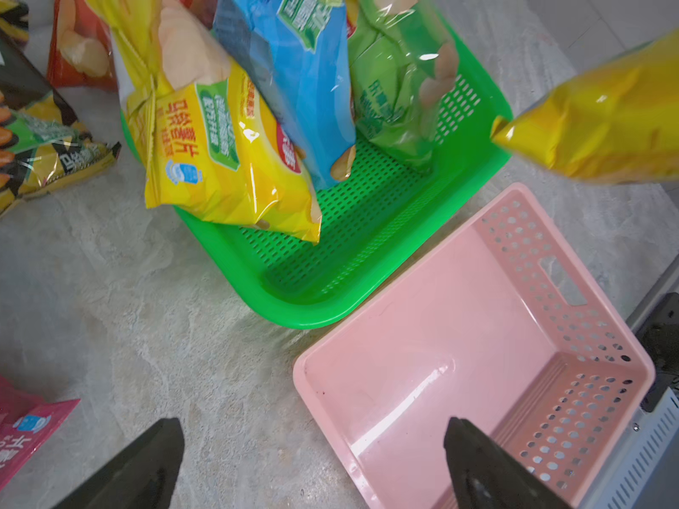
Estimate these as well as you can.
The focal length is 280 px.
Which is the closer of the two, the spot at pixel (x=614, y=303) or the spot at pixel (x=574, y=398)?
Answer:
The spot at pixel (x=574, y=398)
Which is the closer of the two, the spot at pixel (x=286, y=337) or the spot at pixel (x=290, y=89)?
Answer:
The spot at pixel (x=290, y=89)
Which is the closer of the two, the spot at pixel (x=564, y=321) or the spot at pixel (x=9, y=211)?
Answer:
The spot at pixel (x=9, y=211)
How far off is the spot at pixel (x=345, y=200) from whoever took this picture? Use inches.
Answer:
14.3 in
Using depth, how far is the spot at pixel (x=574, y=398) from the spot at pixel (x=286, y=337)? Use inches.
Answer:
13.7 in
